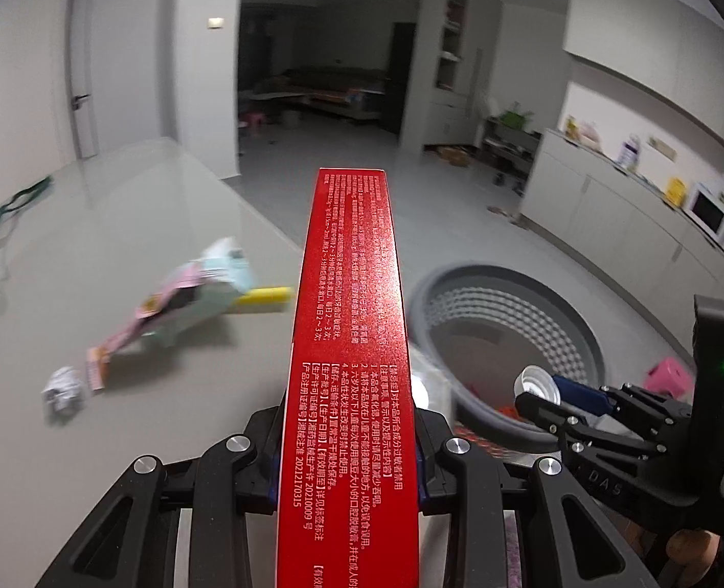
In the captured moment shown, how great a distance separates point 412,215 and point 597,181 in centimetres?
141.1

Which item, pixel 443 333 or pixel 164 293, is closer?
pixel 164 293

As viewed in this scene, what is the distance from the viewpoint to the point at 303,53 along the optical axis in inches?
205.69

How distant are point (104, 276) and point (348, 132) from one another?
411.1 cm

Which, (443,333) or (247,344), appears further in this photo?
(443,333)

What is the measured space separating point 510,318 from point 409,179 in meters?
2.47

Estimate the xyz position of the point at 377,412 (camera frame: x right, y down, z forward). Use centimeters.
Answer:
(0.4, 3.1, 7.9)

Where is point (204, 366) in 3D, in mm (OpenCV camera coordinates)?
(-119, 54, 211)

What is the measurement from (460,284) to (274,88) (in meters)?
6.69

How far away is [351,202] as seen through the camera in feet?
0.45

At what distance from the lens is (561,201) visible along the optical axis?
6.336 feet

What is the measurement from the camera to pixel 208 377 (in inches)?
8.07

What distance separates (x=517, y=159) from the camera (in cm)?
323.8

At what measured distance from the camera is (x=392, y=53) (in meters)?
3.39

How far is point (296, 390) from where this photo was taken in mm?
82

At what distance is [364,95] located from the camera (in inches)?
149.64

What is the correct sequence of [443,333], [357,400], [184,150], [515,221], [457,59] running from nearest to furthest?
[357,400] → [443,333] → [184,150] → [515,221] → [457,59]
